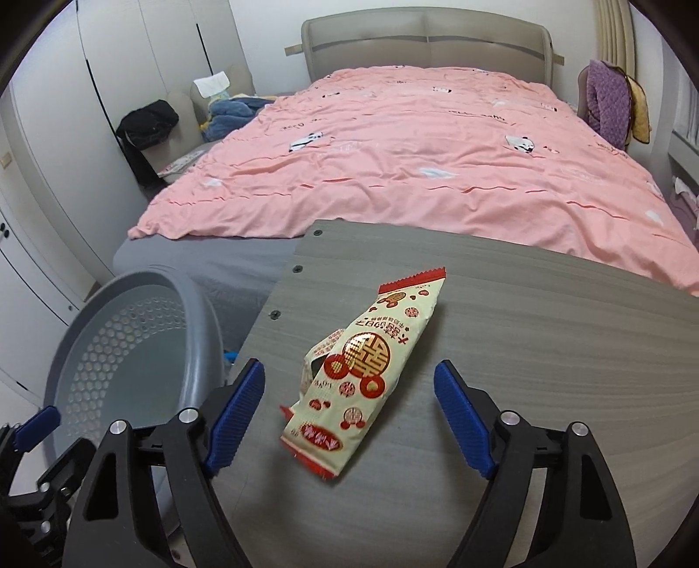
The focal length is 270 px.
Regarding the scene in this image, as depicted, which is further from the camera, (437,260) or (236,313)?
(236,313)

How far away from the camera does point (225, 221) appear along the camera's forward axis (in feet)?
1.592

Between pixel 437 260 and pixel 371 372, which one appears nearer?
pixel 371 372

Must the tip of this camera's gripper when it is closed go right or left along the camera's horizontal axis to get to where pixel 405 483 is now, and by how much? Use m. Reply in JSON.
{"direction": "right", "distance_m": 0.026}

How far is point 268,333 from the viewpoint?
0.173 metres

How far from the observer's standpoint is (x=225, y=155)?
748 mm

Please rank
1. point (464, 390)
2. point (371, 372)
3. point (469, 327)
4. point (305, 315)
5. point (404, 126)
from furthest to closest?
point (404, 126) → point (305, 315) → point (469, 327) → point (371, 372) → point (464, 390)

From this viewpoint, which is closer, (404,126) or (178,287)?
(178,287)

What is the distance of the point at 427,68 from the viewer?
1309 mm

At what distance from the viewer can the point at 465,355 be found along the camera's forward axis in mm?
143

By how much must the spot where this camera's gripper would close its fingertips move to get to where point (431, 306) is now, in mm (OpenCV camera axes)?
(40, -30, 3)

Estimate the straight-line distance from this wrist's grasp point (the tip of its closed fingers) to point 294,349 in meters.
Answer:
0.049

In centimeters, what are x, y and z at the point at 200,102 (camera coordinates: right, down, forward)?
(-100.8, -128.4, 125.8)

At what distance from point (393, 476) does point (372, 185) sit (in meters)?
0.413

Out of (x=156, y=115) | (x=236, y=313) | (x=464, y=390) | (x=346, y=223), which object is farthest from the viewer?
(x=156, y=115)

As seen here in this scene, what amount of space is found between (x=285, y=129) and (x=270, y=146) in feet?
0.479

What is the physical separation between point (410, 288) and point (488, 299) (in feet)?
0.198

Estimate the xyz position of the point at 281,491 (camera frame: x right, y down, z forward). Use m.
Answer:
(-0.036, 0.105, 0.110)

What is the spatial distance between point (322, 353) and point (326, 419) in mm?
31

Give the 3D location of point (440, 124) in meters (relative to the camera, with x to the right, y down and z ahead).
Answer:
(0.244, -0.453, 0.590)

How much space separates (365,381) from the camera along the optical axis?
11.5 cm

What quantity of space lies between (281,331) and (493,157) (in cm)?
55.7

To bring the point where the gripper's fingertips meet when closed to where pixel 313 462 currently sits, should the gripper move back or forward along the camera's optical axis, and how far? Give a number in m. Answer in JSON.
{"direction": "back", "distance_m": 0.022}

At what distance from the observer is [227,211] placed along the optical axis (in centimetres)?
49.8

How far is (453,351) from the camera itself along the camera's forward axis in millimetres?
146

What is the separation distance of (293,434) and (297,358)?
0.056m

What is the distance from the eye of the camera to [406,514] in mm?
95
